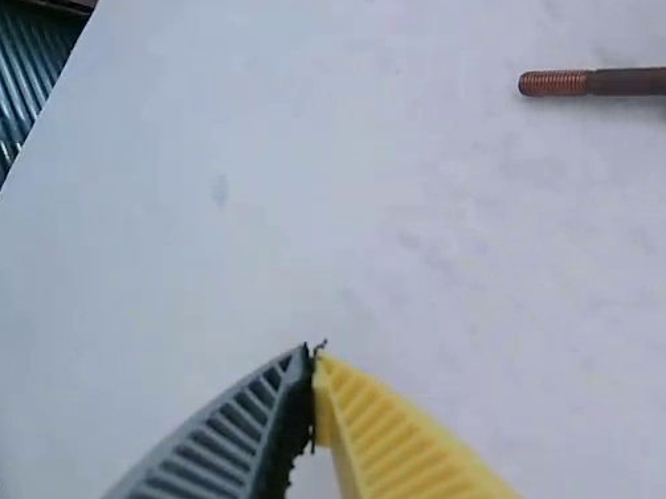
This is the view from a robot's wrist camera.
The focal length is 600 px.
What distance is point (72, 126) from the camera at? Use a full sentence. Point (72, 126) appears at a camera distance of 49.5 centimeters.
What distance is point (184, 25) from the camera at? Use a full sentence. Point (184, 25) appears at a camera distance of 40.4 centimeters.
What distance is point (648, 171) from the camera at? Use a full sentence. Point (648, 171) appears at a camera distance of 21.3 centimeters.
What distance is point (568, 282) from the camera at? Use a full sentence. Point (568, 282) appears at a camera distance of 22.8 centimeters.
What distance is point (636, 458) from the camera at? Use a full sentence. Point (636, 458) appears at a camera distance of 20.6 centimeters.
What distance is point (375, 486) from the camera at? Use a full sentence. Point (375, 486) appears at a camera distance of 9.2 centimeters.
